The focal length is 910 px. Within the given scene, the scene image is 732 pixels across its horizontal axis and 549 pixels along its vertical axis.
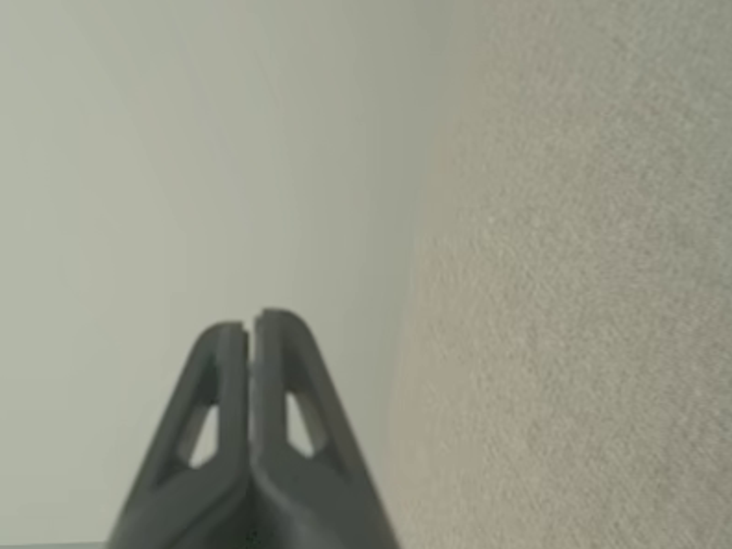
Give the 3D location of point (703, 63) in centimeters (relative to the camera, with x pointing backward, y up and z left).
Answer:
(-22.2, 5.0, -7.9)

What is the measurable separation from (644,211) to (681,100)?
0.031 metres

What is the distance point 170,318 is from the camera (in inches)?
32.47

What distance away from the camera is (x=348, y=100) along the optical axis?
74.7 centimetres

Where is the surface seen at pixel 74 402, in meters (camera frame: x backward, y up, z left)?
(-0.854, -0.121, 0.277)

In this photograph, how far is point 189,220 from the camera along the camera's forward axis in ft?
2.551

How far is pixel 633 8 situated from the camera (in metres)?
0.251

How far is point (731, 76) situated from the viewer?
0.213m

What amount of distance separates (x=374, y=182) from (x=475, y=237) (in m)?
0.421

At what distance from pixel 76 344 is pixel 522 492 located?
58.5 centimetres

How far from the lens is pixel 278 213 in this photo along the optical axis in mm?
790

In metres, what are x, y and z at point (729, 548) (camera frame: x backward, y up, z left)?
(-0.222, -0.060, -0.080)

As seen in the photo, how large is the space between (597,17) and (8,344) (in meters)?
0.681

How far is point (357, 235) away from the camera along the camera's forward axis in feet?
2.684

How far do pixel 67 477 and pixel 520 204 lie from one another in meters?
0.706

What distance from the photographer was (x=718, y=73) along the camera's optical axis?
0.711ft

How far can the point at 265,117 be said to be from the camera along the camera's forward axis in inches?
29.18
